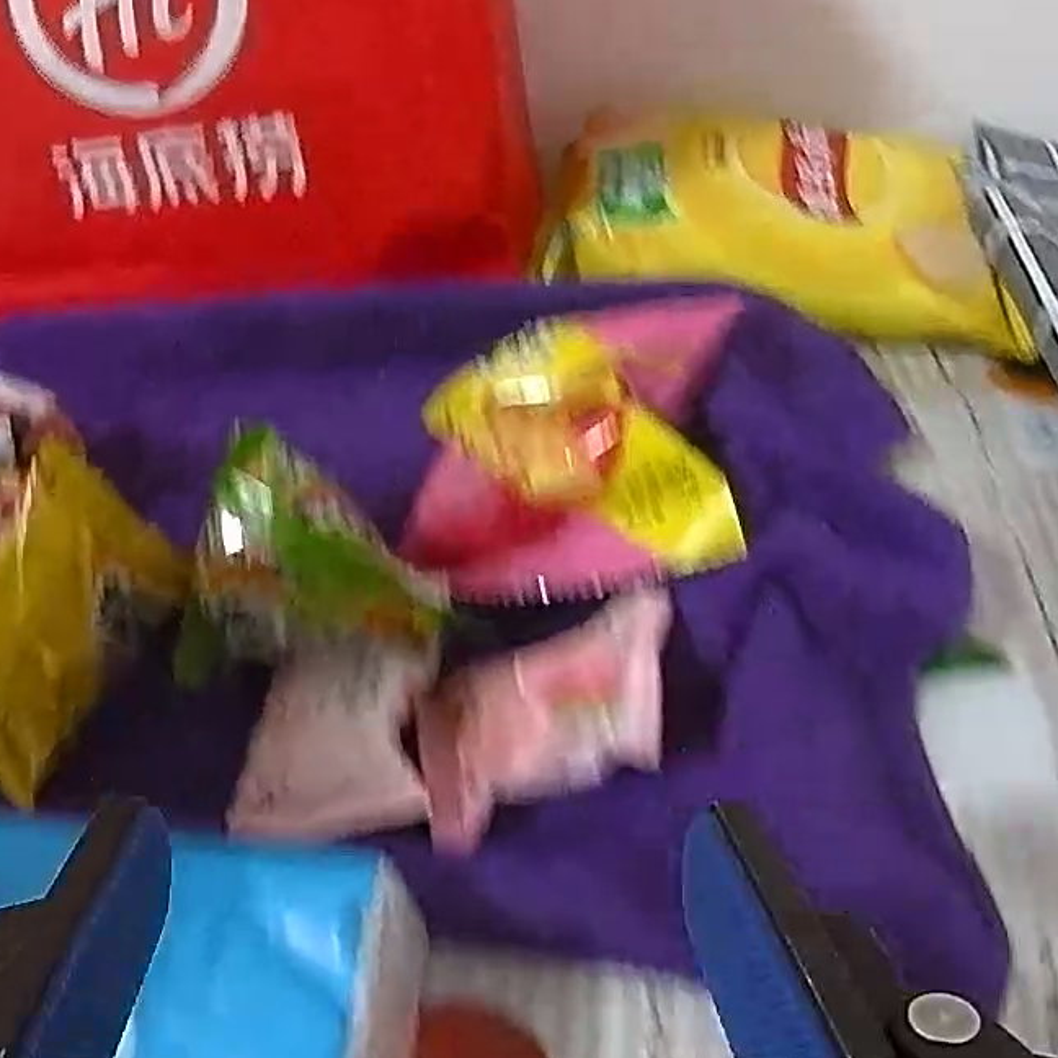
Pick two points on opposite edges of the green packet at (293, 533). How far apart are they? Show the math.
Real size ≈ 5.3 cm
Edge pixels: (276, 431), (313, 643)
Size in pixels = √((313 - 276)² + (643 - 431)²) = 215 px
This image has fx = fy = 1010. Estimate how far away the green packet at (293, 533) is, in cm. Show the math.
Depth = focal length · real size / size in pixels = 1010 · 5.3 / 215 = 24.9 cm
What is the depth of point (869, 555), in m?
0.224
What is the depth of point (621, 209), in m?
0.332
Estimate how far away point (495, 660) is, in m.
0.241
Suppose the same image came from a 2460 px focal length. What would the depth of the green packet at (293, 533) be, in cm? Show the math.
Depth = focal length · real size / size in pixels = 2460 · 5.3 / 215 = 60.6 cm
